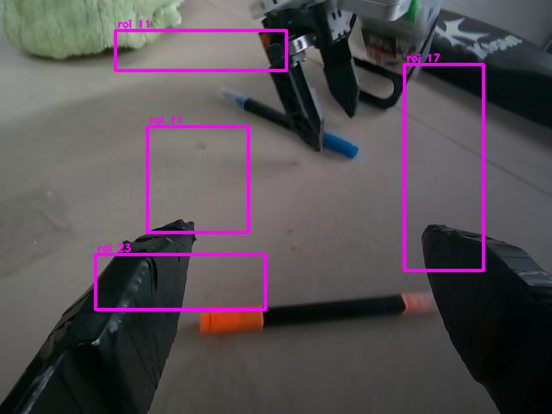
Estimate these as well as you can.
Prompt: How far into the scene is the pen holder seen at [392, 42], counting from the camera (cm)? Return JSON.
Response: {"estimate_cm": 29.5}

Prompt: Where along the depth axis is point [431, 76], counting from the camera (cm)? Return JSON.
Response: {"estimate_cm": 37.8}

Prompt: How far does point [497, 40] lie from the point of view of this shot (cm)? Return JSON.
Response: {"estimate_cm": 38.2}

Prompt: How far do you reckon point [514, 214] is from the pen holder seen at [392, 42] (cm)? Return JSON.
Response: {"estimate_cm": 17.4}

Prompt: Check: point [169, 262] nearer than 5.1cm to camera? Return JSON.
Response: {"estimate": false}

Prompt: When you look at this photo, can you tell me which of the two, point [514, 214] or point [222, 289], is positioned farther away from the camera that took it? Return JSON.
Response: {"estimate": "point [514, 214]"}

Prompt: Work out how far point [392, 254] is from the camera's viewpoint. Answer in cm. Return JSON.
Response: {"estimate_cm": 20.5}

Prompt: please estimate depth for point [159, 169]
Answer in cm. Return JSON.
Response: {"estimate_cm": 23.0}

